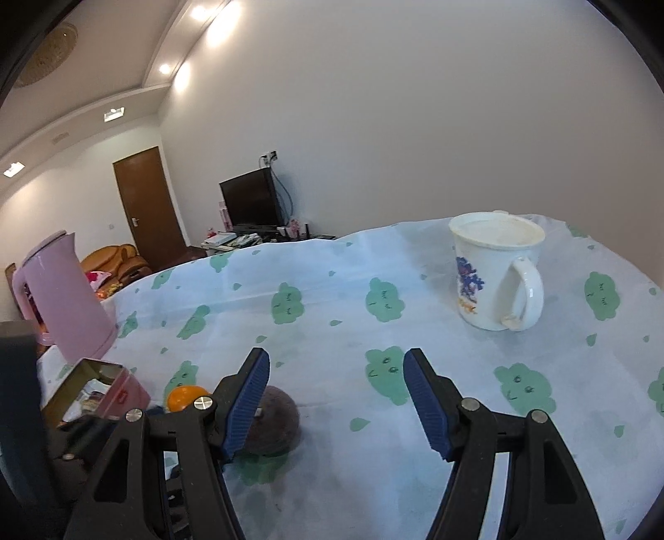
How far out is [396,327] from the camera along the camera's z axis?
25.3cm

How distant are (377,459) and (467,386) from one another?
0.293 ft

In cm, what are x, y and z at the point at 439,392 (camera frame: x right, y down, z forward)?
(3.7, 3.7, 7.9)

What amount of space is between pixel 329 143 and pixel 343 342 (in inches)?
54.62

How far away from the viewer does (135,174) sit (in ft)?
9.436

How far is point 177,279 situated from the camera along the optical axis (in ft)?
1.213

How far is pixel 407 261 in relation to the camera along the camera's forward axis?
1.024 feet

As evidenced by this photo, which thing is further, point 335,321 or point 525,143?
point 525,143

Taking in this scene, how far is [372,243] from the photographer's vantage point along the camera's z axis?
330 mm

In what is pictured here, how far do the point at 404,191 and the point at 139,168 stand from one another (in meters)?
4.197

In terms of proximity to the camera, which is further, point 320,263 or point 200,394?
point 320,263

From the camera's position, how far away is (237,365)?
242mm

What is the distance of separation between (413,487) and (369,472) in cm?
3.0

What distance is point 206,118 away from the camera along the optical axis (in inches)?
76.63

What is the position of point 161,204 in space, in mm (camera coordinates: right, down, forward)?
(-2918, -1357, 3378)

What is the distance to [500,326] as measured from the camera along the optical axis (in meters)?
0.208

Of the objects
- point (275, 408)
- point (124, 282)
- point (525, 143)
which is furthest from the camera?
point (124, 282)
